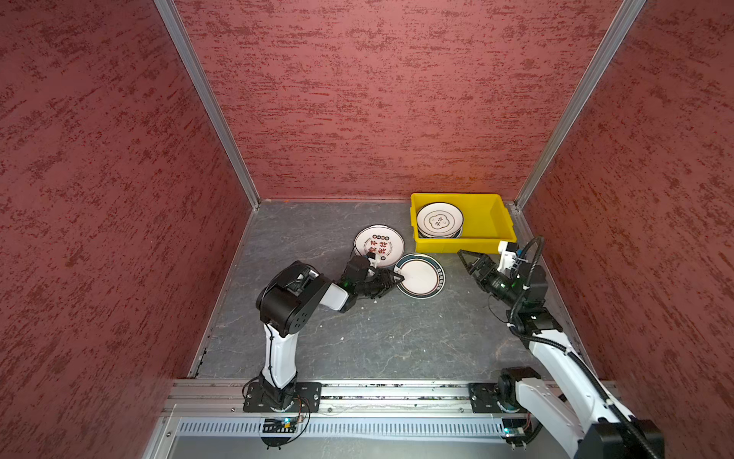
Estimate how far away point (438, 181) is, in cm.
120.0
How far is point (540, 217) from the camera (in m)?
1.142
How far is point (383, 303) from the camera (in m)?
0.935
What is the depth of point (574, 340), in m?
0.909
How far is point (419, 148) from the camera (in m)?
1.066
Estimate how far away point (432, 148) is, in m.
1.067
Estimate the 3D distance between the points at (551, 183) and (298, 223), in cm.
102.8
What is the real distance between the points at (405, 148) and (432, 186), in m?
0.240
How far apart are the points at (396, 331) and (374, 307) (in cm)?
10.5
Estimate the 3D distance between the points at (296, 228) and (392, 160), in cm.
48.3
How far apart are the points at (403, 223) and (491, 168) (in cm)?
42.7
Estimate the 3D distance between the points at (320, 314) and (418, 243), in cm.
42.0
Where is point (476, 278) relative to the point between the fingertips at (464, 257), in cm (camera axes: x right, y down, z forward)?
0.1, 4.3, -9.9
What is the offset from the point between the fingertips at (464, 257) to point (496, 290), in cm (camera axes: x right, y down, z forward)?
4.7, 7.0, -11.0
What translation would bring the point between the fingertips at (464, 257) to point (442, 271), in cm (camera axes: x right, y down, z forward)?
-1.5, 7.1, 19.7
